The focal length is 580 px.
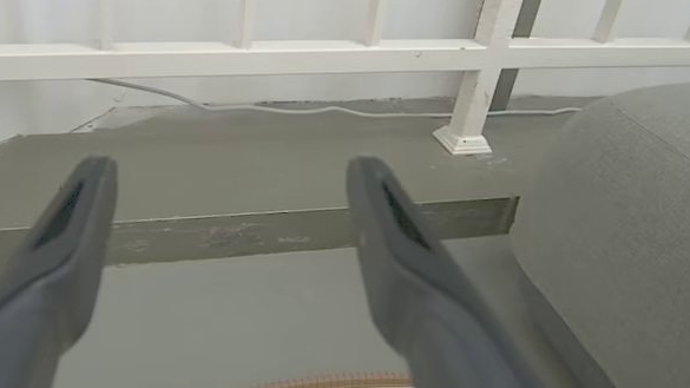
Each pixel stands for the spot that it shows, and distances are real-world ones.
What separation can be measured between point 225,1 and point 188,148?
0.925ft

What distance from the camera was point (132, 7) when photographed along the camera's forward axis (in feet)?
3.027

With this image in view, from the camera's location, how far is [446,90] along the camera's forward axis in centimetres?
116.2

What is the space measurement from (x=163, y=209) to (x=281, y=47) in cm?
28.2

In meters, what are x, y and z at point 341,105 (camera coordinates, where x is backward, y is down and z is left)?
(-1.102, -0.167, 0.008)

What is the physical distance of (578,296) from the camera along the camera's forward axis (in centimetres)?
65.6

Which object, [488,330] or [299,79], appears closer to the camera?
[488,330]

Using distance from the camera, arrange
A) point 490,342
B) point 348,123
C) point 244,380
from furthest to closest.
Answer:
point 348,123
point 244,380
point 490,342

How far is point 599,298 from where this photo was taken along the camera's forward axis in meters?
0.627

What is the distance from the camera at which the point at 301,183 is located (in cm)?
86.7

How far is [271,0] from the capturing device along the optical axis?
100.4cm

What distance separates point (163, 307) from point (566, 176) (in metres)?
0.485

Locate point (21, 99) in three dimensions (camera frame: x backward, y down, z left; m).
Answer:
(-0.826, -0.147, 0.507)

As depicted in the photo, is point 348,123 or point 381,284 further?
point 348,123

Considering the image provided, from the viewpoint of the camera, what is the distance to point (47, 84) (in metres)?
0.854

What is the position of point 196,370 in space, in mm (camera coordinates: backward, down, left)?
(-650, 200, 167)

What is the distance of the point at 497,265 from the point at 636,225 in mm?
318

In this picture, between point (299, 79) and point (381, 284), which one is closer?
point (381, 284)

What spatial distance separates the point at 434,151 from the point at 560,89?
395mm

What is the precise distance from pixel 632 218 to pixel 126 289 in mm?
561

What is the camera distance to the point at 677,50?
105.5 centimetres

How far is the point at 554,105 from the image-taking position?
1233 mm

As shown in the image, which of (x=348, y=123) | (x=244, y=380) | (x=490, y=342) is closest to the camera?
(x=490, y=342)
